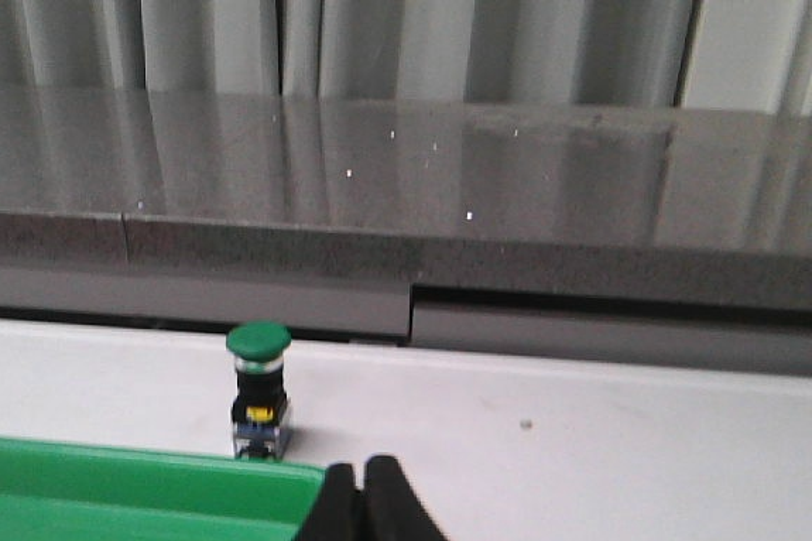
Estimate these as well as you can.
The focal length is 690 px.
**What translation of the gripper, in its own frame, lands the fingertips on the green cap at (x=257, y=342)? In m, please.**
It's 0.062 m left, 0.080 m down and 0.272 m forward.

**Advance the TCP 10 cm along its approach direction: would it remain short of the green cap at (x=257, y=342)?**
yes

